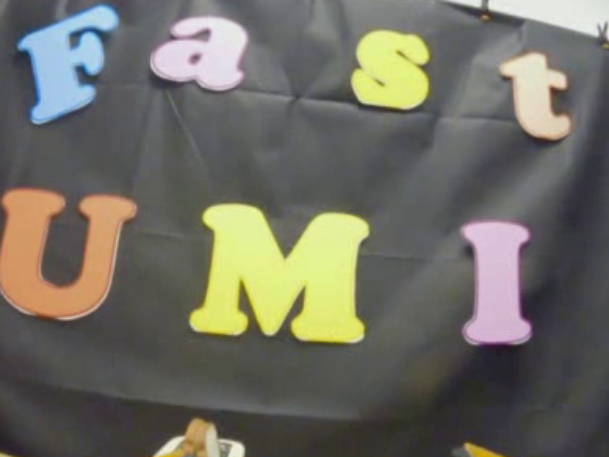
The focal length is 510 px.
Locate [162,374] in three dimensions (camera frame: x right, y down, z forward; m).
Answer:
(-0.284, 0.327, 0.949)

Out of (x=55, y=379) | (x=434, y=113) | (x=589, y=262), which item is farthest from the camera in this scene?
(x=434, y=113)

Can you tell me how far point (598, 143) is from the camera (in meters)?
1.139

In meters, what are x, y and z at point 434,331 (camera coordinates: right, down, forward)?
(0.260, 0.233, 0.985)

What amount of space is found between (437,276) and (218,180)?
52.1cm

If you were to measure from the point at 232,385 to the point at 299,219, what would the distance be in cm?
41.4

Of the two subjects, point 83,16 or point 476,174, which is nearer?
point 476,174

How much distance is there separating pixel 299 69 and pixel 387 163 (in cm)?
35.2

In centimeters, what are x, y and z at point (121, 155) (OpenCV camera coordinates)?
(-42.0, -19.6, 112.1)

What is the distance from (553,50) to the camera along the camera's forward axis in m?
1.247

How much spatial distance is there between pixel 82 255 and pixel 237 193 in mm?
371

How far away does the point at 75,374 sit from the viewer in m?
0.941

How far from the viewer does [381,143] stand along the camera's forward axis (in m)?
1.146

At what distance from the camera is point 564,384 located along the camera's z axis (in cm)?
96.4

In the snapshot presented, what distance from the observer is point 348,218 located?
1074 mm

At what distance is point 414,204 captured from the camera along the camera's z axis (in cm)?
109.6

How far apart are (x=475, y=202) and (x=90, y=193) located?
85.9cm

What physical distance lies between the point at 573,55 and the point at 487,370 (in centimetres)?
101.7

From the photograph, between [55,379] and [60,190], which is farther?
[60,190]

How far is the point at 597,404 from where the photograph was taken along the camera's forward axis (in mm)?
934

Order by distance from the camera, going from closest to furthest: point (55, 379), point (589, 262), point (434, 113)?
point (55, 379)
point (589, 262)
point (434, 113)

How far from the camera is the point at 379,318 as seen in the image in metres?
0.998
